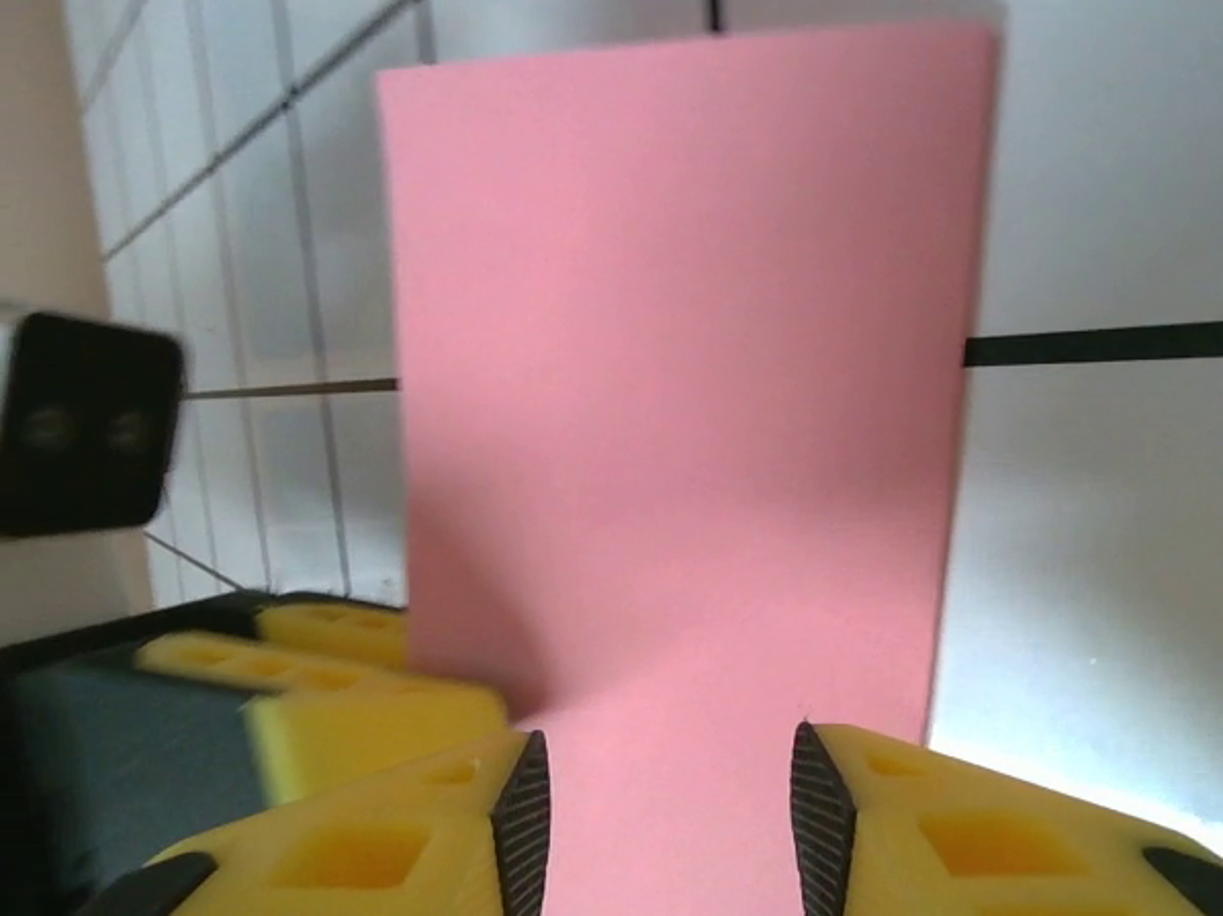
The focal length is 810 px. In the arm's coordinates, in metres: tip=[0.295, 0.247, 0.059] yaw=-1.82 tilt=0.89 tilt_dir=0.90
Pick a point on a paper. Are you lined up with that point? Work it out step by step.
Paper: pixel (675, 381)
Where the gripper would land if it went straight down: (900, 663)
Error right in the image ≈ -0.030 m
Error up in the image ≈ 0.043 m
Image right, in the arm's axes = (cos(yaw), sin(yaw)) = (cos(-1.82), sin(-1.82)) = (-0.247, -0.969)
Image up, in the arm's axes = (-sin(yaw), cos(yaw)) = (0.969, -0.247)
Move = error right × image right + error up × image up = -0.030 × (-0.247, -0.969) + 0.043 × (0.969, -0.247) = (0.049, 0.018) m
New position = tip + move = (0.295, 0.247) + (0.049, 0.018) = (0.344, 0.265) m
Distance to move = √(0.049² + 0.018²) = 0.052 m
Lined up (within 0.02 m)? 0.052 ≥ 0.02, so no
